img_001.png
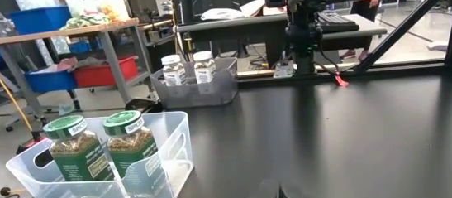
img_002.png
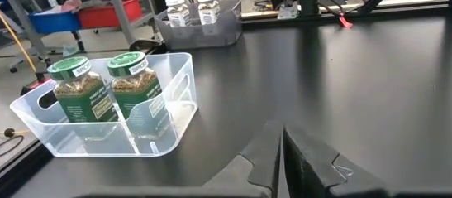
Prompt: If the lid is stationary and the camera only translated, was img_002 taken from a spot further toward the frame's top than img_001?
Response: No.

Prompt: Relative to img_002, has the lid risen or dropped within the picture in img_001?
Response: Dropped.

